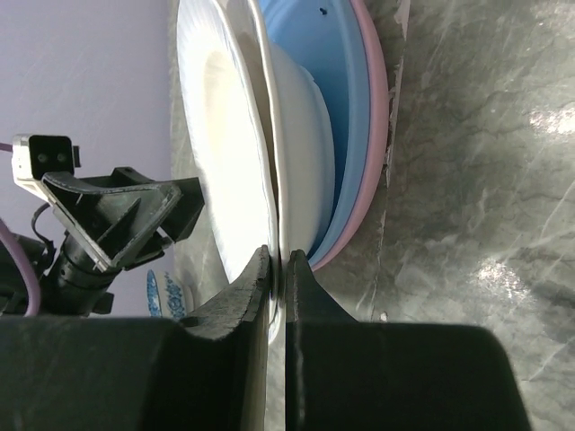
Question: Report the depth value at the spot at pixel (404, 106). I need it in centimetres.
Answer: 17.7 cm

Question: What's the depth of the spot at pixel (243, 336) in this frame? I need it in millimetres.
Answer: 62 mm

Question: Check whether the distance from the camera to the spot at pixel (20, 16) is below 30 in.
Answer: yes

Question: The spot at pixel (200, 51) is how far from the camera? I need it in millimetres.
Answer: 193 mm

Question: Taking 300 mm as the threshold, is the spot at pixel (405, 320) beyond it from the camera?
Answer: no

